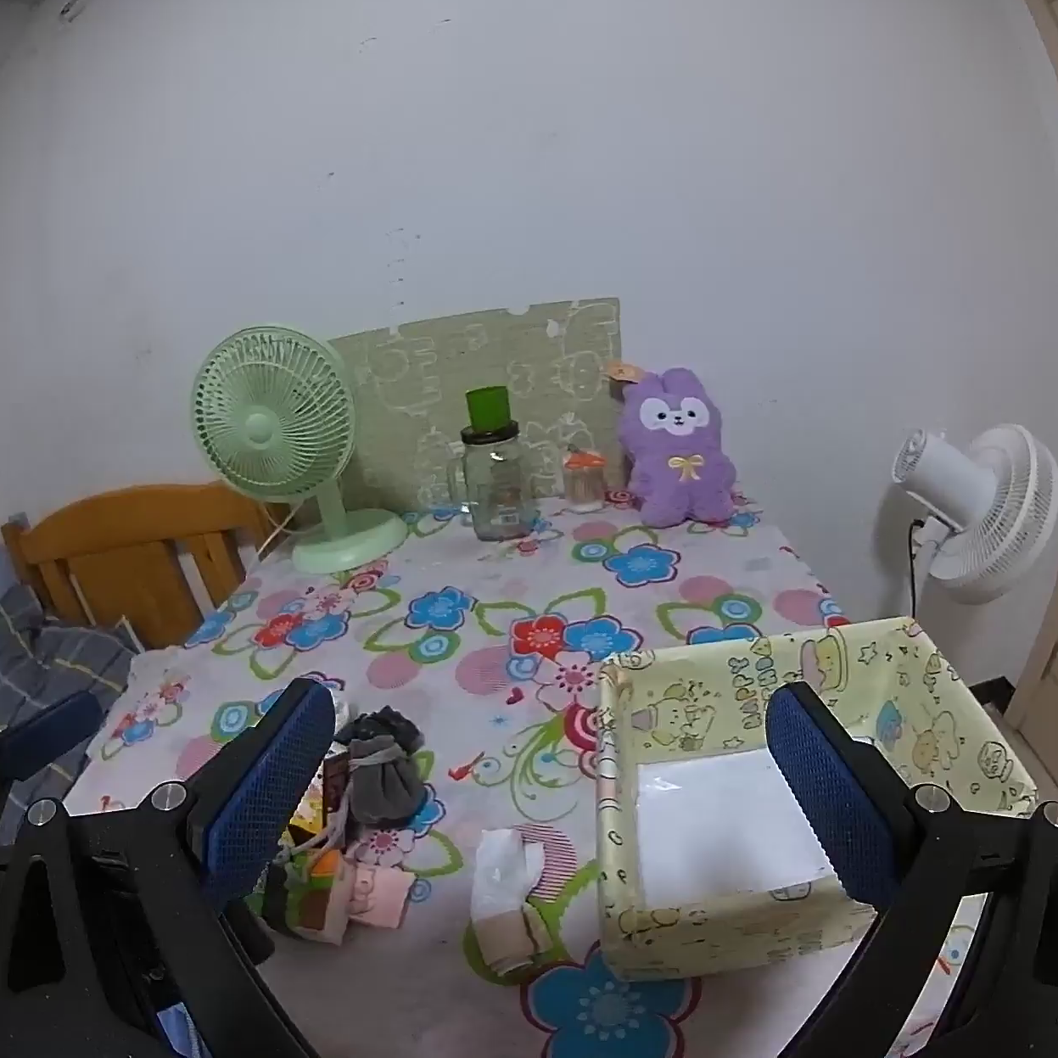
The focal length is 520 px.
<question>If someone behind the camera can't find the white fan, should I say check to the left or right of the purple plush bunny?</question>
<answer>right</answer>
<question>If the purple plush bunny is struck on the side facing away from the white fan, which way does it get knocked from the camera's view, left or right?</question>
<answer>right</answer>
